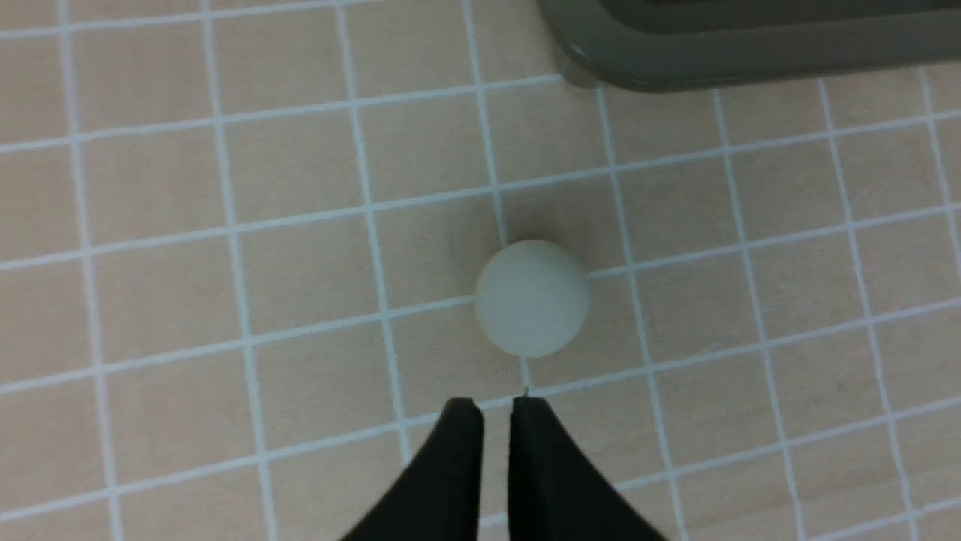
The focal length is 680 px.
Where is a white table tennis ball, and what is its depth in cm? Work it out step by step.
Position in the image: (531, 297)
Edges: (492, 342), (570, 256)
Span in pixels = √((570 − 492)² + (342 − 256)²) = 116 px
Physical span ≈ 4.0 cm
Distance = focal length × physical span / span in pixels = 680 × 4.0 / 116 = 23.4 cm
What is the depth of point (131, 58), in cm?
24.4
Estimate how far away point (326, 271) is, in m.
0.246
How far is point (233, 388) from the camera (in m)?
0.235
